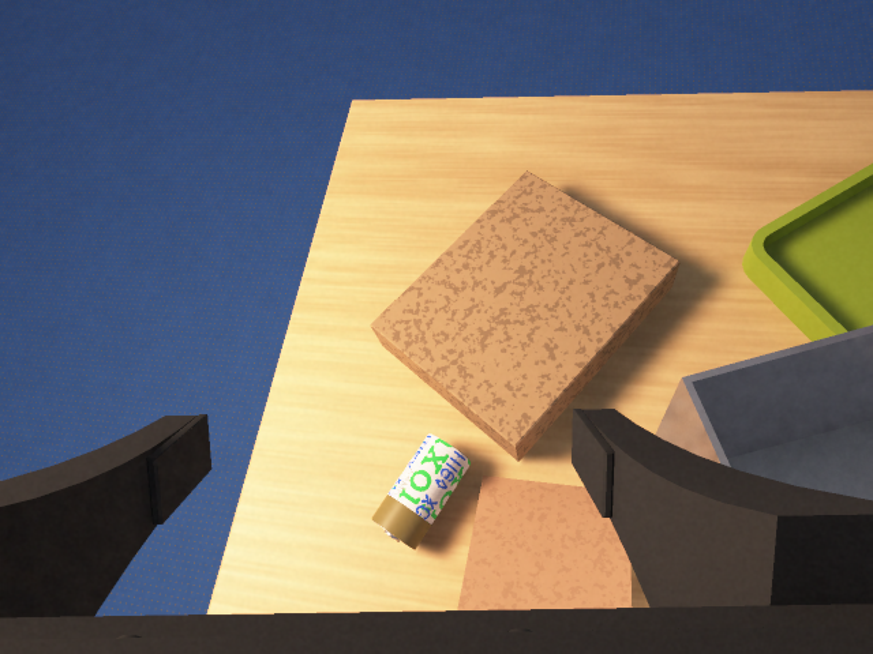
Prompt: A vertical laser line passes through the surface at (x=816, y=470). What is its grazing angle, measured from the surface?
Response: 90°

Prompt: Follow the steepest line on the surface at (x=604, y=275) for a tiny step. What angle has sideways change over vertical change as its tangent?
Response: 90°

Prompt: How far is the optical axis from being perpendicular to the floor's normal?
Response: 62°

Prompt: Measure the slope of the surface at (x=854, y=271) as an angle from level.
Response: 0°

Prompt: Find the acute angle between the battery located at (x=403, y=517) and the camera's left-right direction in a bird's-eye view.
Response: 56°

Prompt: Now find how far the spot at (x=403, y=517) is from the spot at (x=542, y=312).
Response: 4.9 inches

